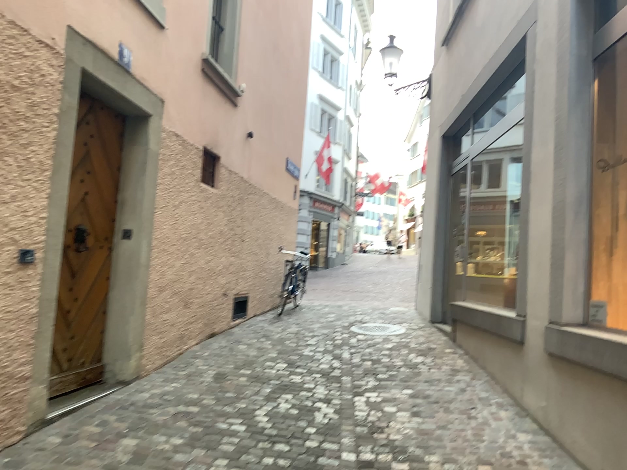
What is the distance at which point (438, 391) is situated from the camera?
4223mm

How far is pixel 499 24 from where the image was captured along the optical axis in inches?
185

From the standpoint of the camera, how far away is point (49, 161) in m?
2.98

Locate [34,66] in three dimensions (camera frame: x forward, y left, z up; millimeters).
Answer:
(2816, 1477, 911)

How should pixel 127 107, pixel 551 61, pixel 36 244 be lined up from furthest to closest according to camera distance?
pixel 127 107 → pixel 551 61 → pixel 36 244

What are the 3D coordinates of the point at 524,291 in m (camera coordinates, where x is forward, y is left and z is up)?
(3.90, -1.61, -0.42)

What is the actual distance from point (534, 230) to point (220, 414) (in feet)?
8.25

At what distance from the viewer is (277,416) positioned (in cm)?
357

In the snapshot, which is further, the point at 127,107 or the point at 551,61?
the point at 127,107

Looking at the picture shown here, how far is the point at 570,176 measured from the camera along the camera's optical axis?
3367 millimetres

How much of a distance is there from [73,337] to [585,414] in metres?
3.27

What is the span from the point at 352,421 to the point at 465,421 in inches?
30.5

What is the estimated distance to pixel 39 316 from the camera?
2.92 metres

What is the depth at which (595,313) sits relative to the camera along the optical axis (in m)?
3.22

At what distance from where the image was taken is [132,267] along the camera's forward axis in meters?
4.12

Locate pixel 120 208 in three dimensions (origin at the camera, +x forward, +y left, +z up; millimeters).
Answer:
(4117, 1484, 214)

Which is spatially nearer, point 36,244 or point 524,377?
point 36,244

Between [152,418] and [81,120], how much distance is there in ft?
6.87

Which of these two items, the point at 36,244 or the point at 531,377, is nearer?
the point at 36,244

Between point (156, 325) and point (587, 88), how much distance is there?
374cm

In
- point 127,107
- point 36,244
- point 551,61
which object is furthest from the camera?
point 127,107

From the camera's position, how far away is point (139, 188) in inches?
167

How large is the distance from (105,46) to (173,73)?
3.70 ft
